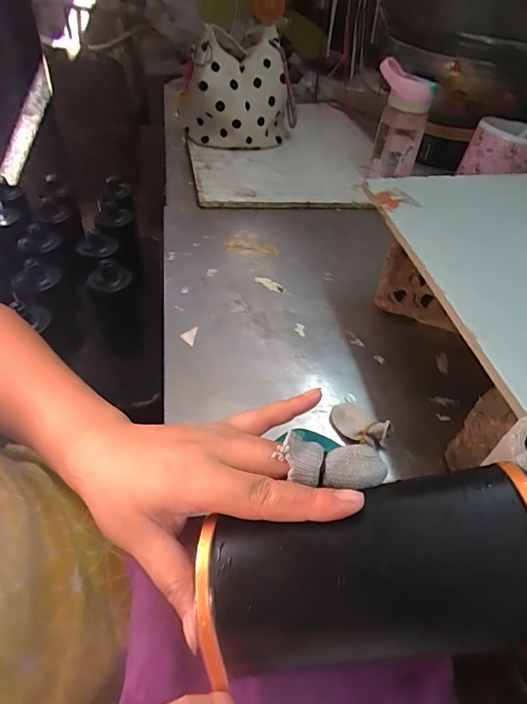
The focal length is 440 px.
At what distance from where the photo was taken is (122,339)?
0.91 m

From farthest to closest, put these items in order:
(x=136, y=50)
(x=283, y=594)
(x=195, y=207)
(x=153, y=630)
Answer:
1. (x=136, y=50)
2. (x=195, y=207)
3. (x=153, y=630)
4. (x=283, y=594)

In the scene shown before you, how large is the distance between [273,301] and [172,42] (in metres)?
1.13

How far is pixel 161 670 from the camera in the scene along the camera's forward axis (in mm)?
235

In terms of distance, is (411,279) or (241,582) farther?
(411,279)

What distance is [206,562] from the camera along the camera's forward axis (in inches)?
8.56

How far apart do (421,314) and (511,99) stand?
418 mm

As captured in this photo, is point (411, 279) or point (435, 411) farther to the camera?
point (411, 279)

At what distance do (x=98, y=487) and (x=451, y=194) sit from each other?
448 mm

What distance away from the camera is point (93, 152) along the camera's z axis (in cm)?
154.8

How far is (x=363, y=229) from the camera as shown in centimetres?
65.3

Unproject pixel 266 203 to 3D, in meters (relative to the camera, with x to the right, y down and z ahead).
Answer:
(0.004, -0.223, 0.663)

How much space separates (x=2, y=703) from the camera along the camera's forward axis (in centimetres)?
28.1

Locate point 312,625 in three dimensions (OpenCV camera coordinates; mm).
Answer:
(24, 133, 215)

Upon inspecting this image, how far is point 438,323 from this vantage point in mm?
504

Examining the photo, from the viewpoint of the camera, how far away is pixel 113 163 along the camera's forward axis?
152.3cm

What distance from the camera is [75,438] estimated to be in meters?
0.28

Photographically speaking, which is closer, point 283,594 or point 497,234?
point 283,594

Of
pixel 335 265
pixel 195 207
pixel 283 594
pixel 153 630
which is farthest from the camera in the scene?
pixel 195 207

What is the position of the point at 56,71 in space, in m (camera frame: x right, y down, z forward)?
(-0.727, -0.986, 1.550)

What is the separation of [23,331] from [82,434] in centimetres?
14.5

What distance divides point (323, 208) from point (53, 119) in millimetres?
1394

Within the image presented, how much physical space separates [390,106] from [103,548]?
2.236ft
